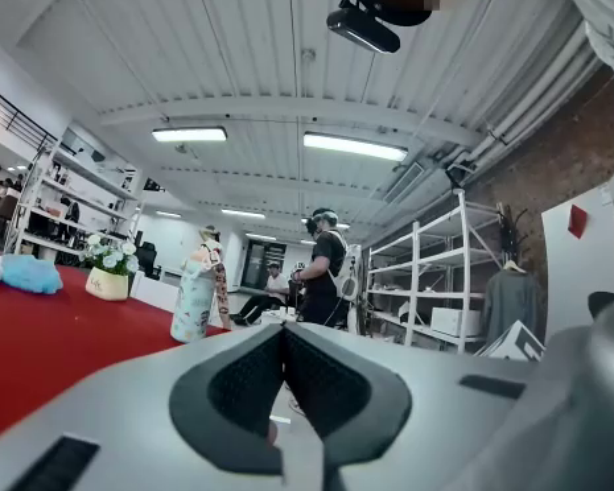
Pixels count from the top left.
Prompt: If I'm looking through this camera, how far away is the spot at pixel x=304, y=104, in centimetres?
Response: The camera is 183.5 centimetres from the spot at pixel x=304, y=104.

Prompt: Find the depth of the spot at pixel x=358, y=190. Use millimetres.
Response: The spot at pixel x=358, y=190 sits about 3775 millimetres away.

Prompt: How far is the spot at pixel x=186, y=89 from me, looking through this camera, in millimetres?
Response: Close to 1674 millimetres.

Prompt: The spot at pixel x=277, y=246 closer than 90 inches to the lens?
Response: no

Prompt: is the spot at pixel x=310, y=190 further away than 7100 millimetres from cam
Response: no

